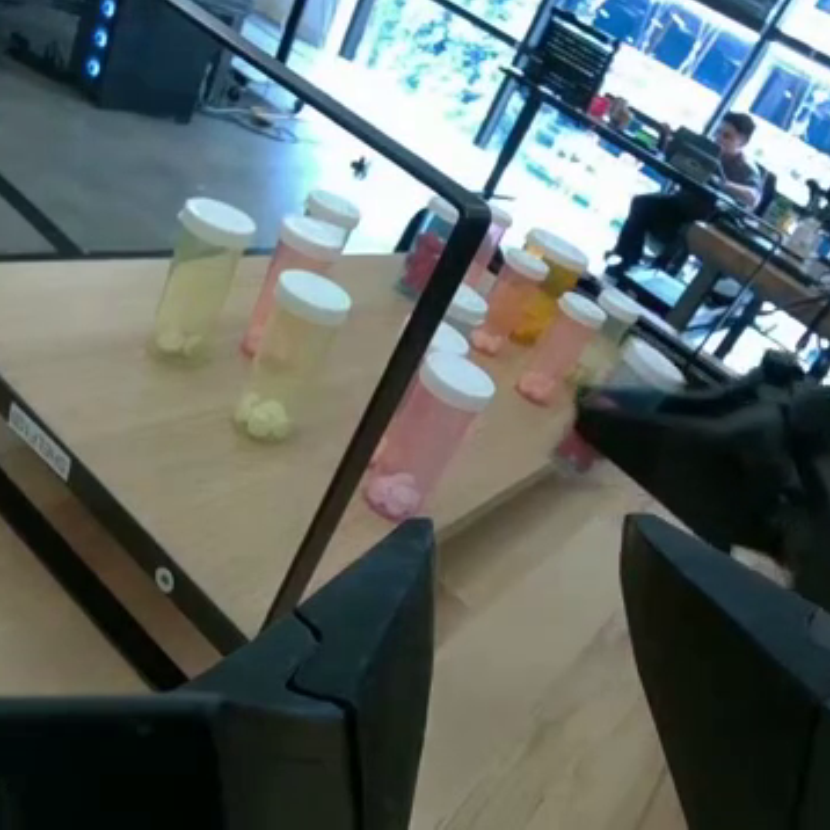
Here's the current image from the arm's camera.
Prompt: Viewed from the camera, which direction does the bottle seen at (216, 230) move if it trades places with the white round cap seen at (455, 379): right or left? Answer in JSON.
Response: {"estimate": "right"}

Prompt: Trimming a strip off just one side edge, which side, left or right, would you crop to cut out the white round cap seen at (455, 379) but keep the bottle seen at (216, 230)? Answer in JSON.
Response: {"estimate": "right"}

